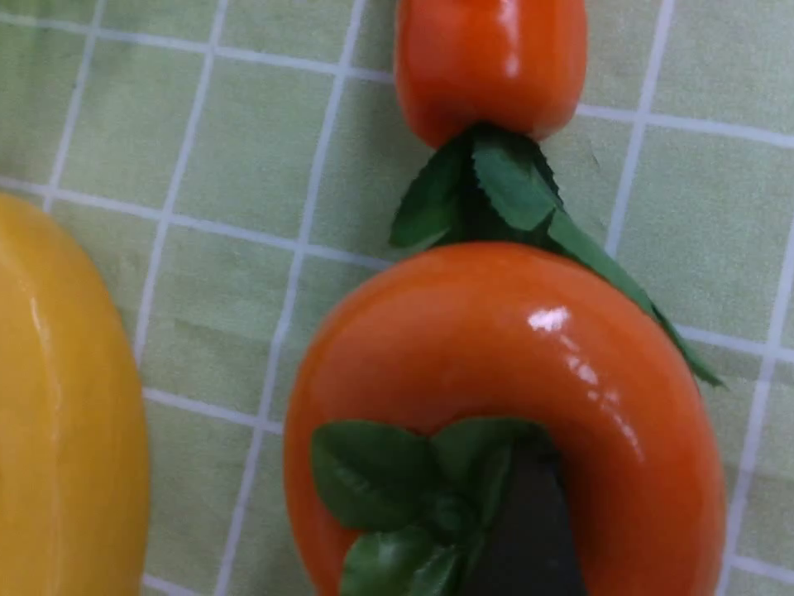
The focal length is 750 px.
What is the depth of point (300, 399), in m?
0.13
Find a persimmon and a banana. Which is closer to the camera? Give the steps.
Persimmon: pixel (487, 329), depth ≈ 11.5 cm
Banana: pixel (12, 276), depth ≈ 17.7 cm
Comparison: 11.5 < 17.7
Answer: persimmon
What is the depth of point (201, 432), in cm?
20.1
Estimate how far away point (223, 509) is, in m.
0.20
